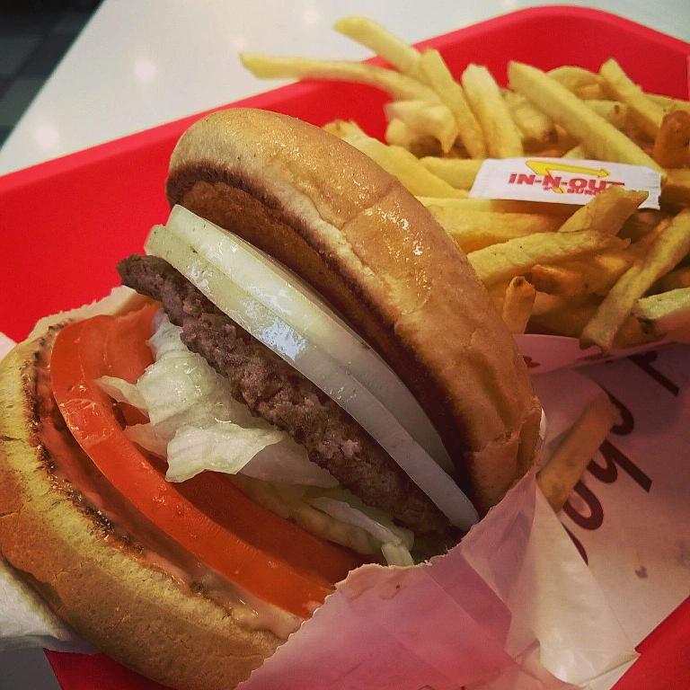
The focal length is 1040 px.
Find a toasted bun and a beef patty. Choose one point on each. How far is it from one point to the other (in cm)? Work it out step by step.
Toasted bun: at (372, 276), depth ≈ 21.1 cm
Beef patty: at (285, 395), depth ≈ 22.1 cm
Offset in the image plane ≈ 3.1 cm
Depth offset = 22.1 − 21.1 = 1.0 cm
Distance = √(offset in the image plane² + depth offset²) = √(3.1² + 1.0²) = 3.3 cm
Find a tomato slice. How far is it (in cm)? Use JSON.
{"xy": [196, 499], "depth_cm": 22.6}
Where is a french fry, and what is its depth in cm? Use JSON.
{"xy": [339, 73], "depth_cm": 35.6}
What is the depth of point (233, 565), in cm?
22.0
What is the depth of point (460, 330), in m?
0.213
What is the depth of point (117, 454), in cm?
22.5
